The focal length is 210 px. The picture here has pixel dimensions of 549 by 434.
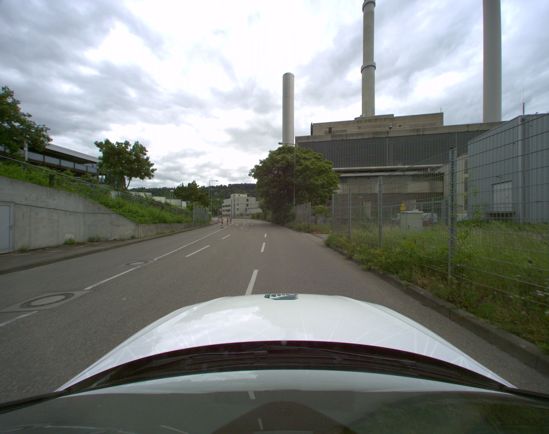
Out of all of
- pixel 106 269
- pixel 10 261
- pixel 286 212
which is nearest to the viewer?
pixel 106 269

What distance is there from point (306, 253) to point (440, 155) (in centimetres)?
545

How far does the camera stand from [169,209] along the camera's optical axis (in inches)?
1047

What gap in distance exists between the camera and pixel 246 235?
54.1 feet

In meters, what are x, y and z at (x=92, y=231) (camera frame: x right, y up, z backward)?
(-10.89, -0.90, -12.05)

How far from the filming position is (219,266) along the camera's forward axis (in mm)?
6469

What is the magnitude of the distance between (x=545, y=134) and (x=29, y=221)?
15.5m

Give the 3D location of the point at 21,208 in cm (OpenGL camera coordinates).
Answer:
(-1076, 30, -862)

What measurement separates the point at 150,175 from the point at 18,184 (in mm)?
14793

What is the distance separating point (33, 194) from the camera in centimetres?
904

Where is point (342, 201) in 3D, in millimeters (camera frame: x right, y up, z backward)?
(2993, 648, -9529)

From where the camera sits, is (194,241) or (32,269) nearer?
(32,269)

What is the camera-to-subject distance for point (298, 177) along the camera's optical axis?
27.1 meters

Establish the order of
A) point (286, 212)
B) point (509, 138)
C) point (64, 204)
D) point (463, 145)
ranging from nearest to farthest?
point (509, 138) → point (463, 145) → point (64, 204) → point (286, 212)

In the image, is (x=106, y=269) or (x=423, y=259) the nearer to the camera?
(x=423, y=259)

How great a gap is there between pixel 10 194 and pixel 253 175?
23805 mm

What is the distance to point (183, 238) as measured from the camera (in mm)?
15493

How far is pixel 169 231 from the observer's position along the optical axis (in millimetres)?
19316

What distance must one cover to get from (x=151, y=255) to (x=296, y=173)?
23140 mm

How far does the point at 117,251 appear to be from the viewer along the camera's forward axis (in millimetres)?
9980

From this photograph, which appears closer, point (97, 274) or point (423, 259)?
point (423, 259)

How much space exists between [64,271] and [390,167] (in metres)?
76.1

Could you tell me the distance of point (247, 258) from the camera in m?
7.70
